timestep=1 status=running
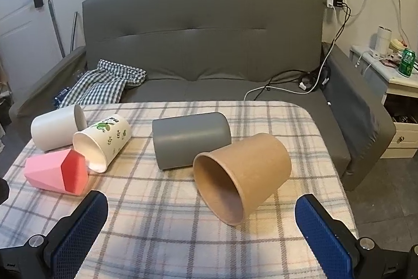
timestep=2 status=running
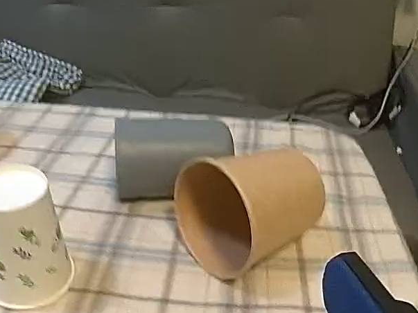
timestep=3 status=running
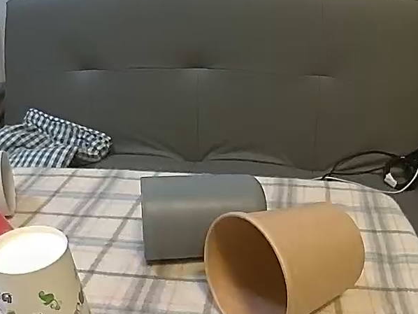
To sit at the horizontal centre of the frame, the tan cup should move left.
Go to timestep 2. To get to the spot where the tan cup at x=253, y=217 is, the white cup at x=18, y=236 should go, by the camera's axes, 143 mm to the right, 10 mm up and 10 mm forward.
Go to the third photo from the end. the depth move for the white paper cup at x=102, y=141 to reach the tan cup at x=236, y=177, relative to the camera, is closer
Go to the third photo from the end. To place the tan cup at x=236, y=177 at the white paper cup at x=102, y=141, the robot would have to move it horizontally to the left in the image.
